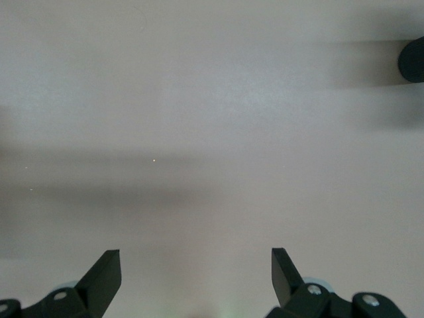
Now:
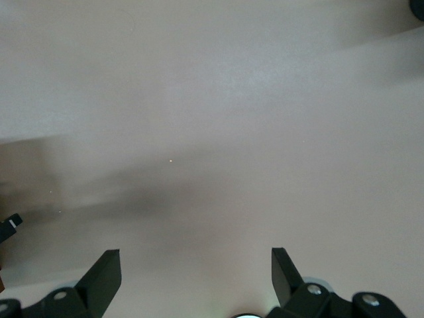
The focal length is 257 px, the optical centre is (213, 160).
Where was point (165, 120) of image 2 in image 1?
[157, 120]
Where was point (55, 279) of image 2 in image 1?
[10, 258]
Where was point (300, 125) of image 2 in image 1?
[283, 151]
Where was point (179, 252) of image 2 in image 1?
[143, 252]
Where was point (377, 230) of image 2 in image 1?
[337, 263]
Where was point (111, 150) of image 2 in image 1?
[97, 138]
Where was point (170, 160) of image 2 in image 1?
[153, 160]
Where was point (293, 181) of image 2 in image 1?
[267, 203]
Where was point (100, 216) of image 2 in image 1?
[72, 201]
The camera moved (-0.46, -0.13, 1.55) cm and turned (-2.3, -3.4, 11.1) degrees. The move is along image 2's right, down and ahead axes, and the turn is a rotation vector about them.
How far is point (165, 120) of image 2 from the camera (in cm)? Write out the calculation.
Match in image 1: (157, 120)
Lens distortion: small
With the camera's turn undone = (157, 120) rotated by (2.3, 3.4, -11.1) degrees = (165, 120)
Parallax in x = 165 - 165 = 0 px, too small to triangulate
Depth ~ 59.3 cm
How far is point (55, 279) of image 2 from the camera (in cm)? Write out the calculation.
Match in image 1: (10, 258)
Lens distortion: small
With the camera's turn undone = (10, 258) rotated by (2.3, 3.4, -11.1) degrees = (57, 276)
Parallax in y = 276 - 279 = -3 px, too small to triangulate
Depth ~ 68.3 cm
